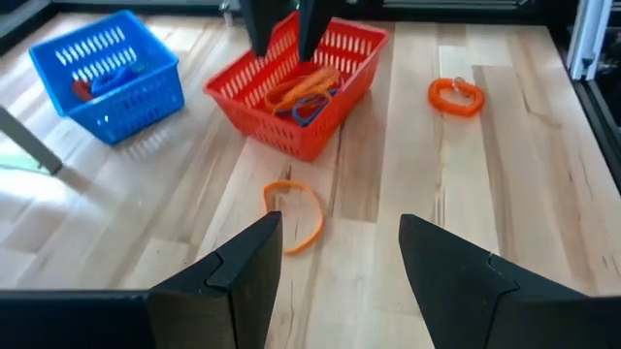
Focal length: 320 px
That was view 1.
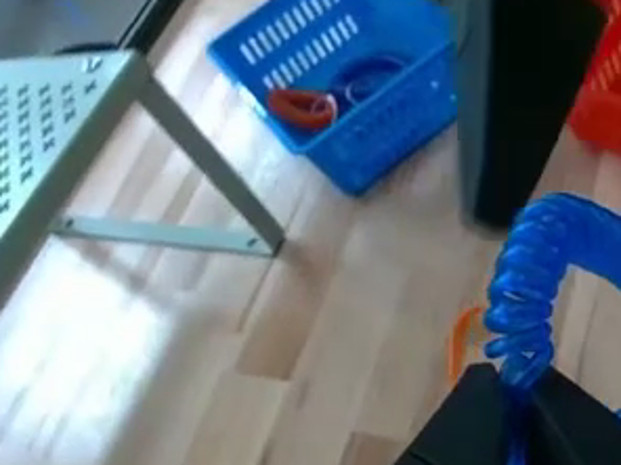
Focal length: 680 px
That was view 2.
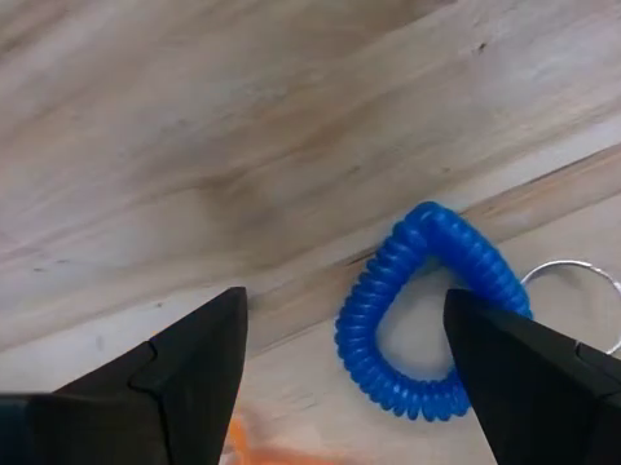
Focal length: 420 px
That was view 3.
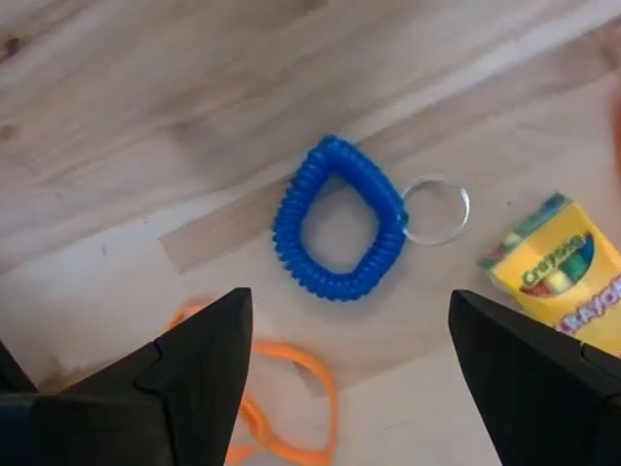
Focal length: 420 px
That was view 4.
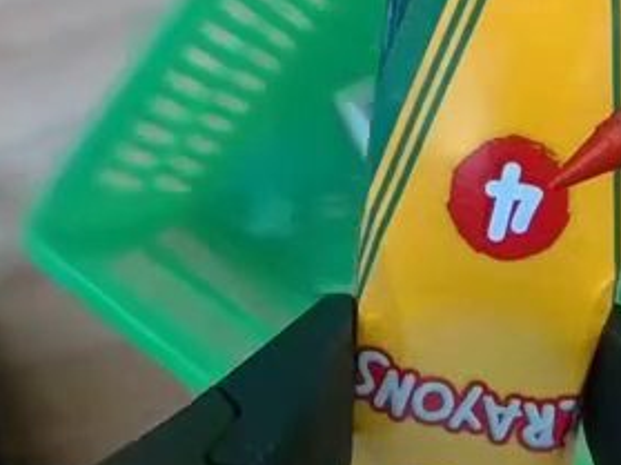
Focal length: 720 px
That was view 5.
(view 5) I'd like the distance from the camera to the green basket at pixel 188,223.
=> Estimated at 211mm.
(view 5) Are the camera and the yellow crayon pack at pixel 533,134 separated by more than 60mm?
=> yes
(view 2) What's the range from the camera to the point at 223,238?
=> 435mm, roughly.
